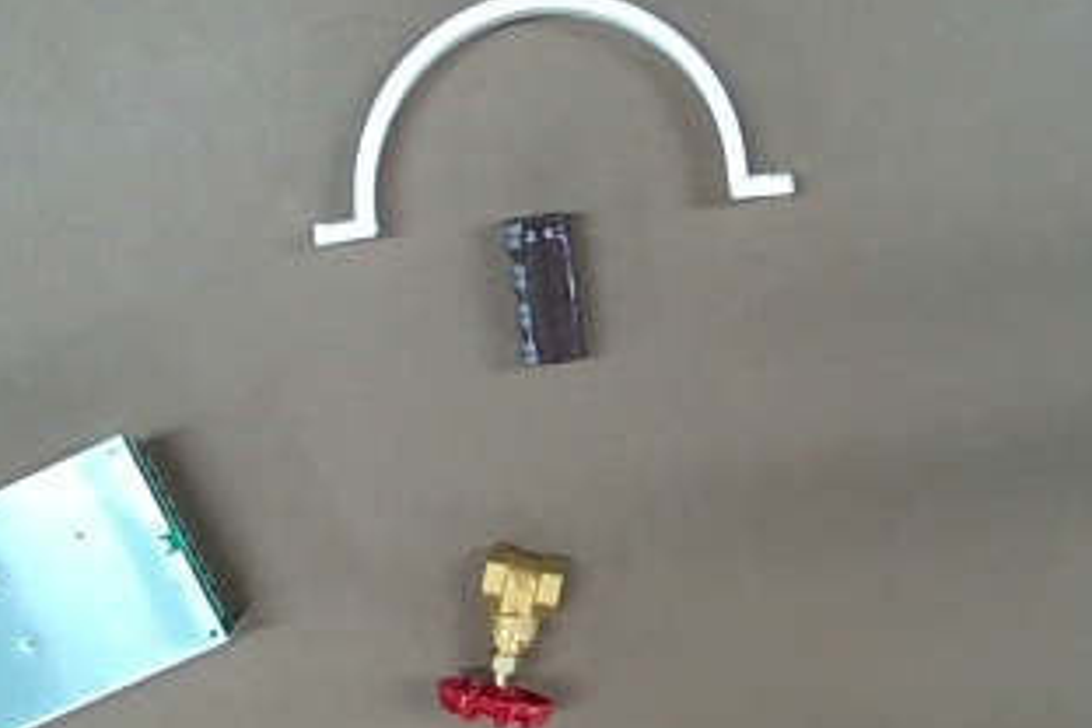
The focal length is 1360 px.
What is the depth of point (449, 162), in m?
0.58
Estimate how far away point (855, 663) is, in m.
0.62
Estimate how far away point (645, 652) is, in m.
0.62
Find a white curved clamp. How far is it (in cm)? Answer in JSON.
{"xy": [523, 5], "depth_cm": 54.2}
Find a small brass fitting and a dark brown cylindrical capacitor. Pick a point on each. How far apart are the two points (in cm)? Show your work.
Small brass fitting: at (523, 582), depth ~ 58.9 cm
Dark brown cylindrical capacitor: at (547, 285), depth ~ 56.3 cm
Gap across the image ~ 12.7 cm
Depth gap = 58.9 - 56.3 = 2.6 cm
Straight-line distance = sqrt(gap across the image**2 + depth gap**2) = sqrt(12.7**2 + 2.6**2) = 13.0 cm
